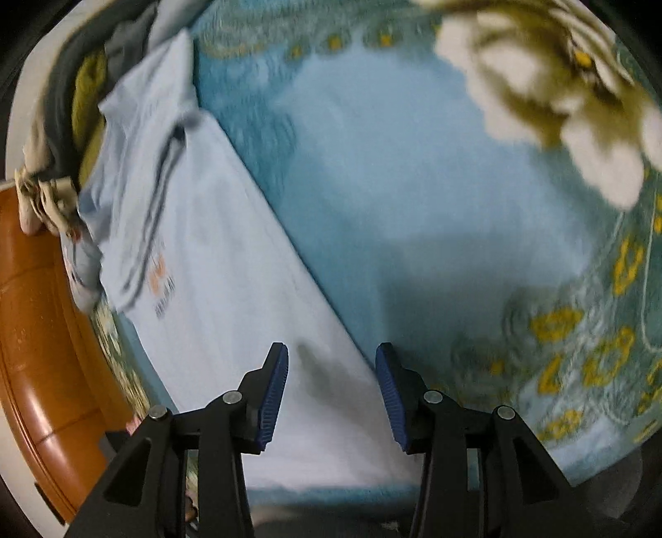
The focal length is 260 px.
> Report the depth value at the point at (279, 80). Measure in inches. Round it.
4 inches
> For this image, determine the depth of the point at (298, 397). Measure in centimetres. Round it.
15 centimetres
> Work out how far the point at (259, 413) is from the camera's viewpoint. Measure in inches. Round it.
3 inches
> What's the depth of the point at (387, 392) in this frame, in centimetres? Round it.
9 centimetres
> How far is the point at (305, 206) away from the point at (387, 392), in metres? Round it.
0.09 metres
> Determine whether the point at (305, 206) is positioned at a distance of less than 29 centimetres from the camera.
yes
